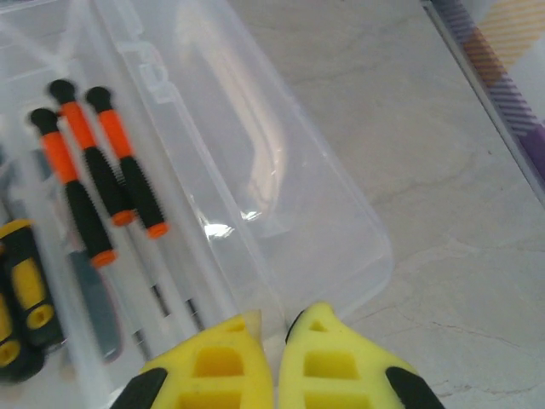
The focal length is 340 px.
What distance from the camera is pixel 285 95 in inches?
15.13

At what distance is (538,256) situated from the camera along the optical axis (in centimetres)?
32.6

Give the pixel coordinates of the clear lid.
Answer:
(281,170)

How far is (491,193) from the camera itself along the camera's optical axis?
352 millimetres

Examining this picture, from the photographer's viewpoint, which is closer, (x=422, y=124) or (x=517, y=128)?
(x=422, y=124)

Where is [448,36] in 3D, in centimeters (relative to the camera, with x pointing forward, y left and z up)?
(46.2, -25.1, 23.6)

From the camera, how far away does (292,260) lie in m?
0.294

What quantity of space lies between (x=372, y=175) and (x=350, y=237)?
0.252 ft

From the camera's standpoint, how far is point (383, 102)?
0.391 m

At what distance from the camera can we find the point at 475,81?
0.436m

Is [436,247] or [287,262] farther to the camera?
[436,247]

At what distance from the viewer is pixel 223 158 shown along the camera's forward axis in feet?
1.049

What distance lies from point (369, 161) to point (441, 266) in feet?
0.413

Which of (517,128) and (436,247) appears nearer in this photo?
(436,247)

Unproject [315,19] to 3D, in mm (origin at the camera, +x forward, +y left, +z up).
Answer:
(442, -63, 248)

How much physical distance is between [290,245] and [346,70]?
241mm

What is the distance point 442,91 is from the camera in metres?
0.407

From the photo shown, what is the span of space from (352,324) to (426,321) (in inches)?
2.64
